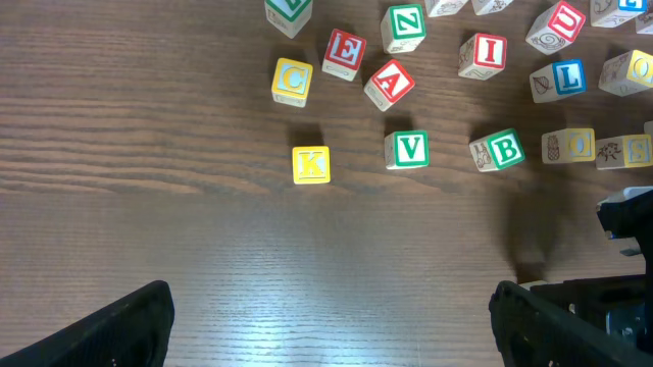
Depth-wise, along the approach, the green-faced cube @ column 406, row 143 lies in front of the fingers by 7.8 inches.
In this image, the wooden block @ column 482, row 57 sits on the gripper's right.
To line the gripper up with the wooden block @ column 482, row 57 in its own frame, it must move 1.7 inches up.
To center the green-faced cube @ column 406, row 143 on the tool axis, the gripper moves 2.6 inches to the right and 0.8 inches down.
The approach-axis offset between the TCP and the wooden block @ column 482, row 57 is 9.5 inches.
